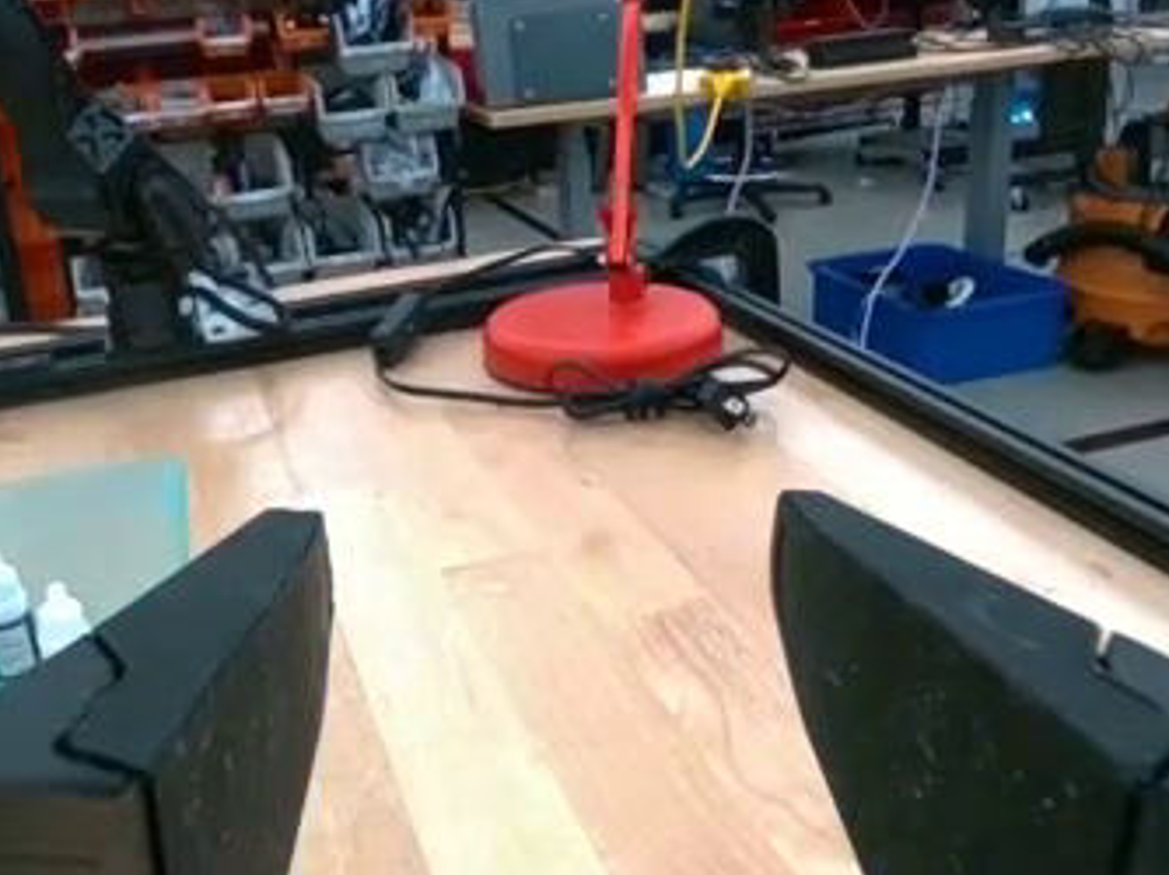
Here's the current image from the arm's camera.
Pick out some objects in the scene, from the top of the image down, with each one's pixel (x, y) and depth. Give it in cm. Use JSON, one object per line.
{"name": "gray storage bin", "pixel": [358, 124], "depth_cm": 221.8}
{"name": "blue plastic bin", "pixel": [1016, 320], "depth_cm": 260.0}
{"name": "black power cord", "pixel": [722, 390], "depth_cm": 58.4}

